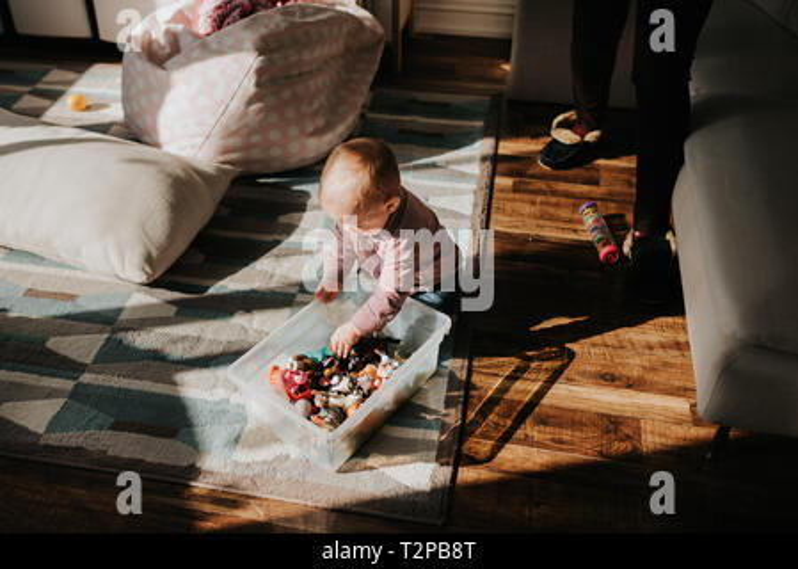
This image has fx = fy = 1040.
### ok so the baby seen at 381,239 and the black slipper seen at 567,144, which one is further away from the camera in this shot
The more distant is the black slipper.

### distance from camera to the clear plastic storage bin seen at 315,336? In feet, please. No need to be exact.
It's roughly 7 feet from the lens.

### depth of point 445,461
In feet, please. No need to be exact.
I'd say 6 feet.

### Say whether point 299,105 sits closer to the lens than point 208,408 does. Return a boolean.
False

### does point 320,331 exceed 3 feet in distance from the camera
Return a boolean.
True

